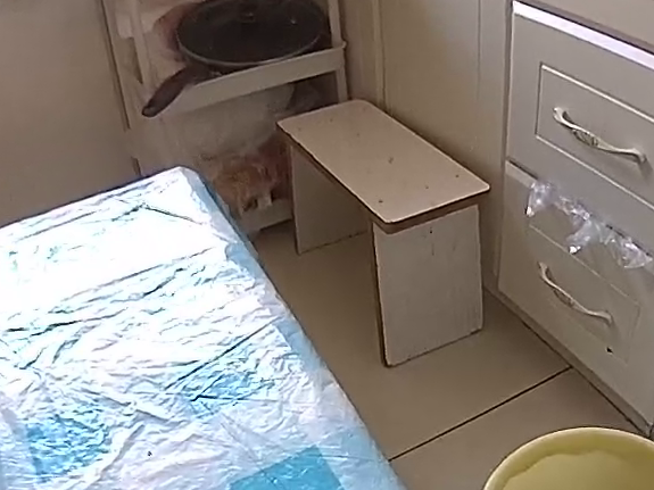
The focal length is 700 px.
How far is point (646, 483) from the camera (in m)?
0.594
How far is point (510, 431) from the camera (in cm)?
93.5
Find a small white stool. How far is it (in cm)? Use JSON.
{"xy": [371, 171], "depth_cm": 99.0}
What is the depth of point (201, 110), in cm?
114.4
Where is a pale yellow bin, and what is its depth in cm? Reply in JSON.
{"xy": [573, 489], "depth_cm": 63.0}
